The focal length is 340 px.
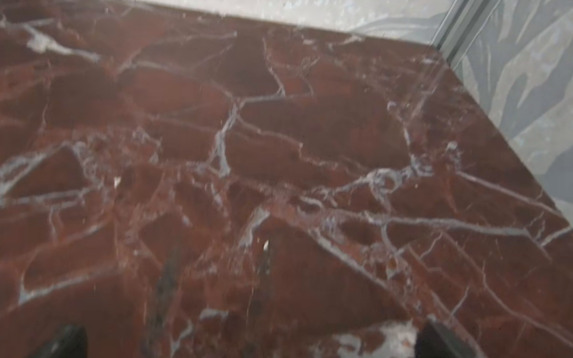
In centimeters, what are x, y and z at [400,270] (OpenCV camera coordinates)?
(6.9, 5.2, 22.5)

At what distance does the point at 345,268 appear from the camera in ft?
0.705

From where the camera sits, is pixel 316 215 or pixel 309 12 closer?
pixel 316 215

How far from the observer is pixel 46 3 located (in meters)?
0.304

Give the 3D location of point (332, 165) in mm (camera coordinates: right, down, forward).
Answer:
(33, -10, 263)

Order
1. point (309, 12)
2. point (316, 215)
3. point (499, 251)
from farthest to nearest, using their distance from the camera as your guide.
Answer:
point (309, 12) → point (499, 251) → point (316, 215)

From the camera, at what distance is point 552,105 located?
0.366 meters

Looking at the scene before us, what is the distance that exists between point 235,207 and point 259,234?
0.92 inches

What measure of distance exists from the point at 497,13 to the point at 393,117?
0.234 metres

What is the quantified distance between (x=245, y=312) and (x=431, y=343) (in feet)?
0.357

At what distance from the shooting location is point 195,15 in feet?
1.166

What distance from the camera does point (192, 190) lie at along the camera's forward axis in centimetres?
21.9

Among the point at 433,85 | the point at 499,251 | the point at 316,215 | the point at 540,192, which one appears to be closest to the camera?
the point at 316,215

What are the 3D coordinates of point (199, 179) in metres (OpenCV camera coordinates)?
(-0.060, 0.000, 0.225)

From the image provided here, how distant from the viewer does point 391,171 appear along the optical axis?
0.907ft

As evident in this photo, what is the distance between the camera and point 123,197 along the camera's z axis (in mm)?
202

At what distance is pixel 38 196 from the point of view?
188 millimetres

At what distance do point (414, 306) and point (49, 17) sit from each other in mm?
379

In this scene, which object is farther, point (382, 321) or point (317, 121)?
point (317, 121)

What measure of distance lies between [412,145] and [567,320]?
14.2 centimetres

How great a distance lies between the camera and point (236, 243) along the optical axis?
0.205 m

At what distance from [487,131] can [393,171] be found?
0.447ft

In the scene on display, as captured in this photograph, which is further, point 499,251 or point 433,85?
point 433,85
